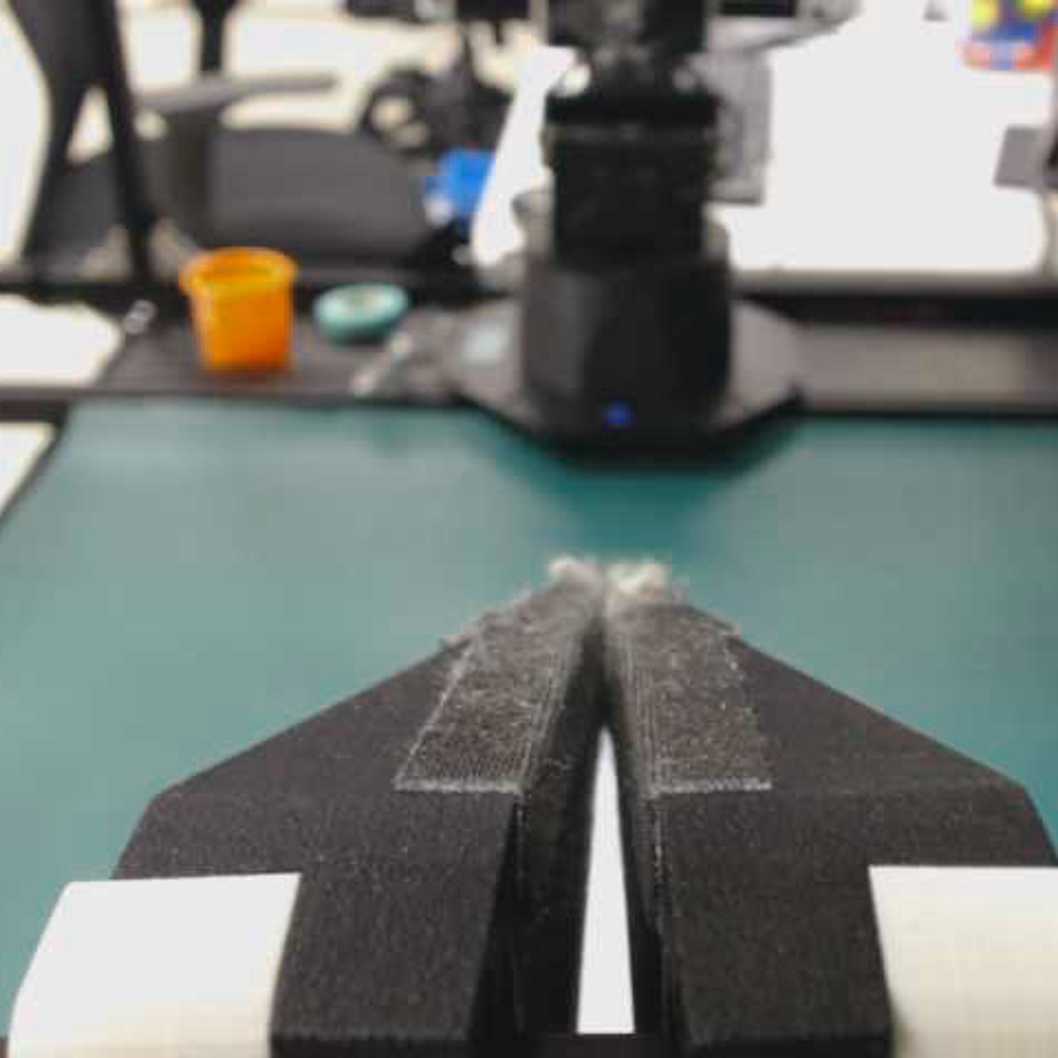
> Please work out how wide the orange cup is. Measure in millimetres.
About 59 millimeters.
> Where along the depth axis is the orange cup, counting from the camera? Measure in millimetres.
About 834 millimeters.
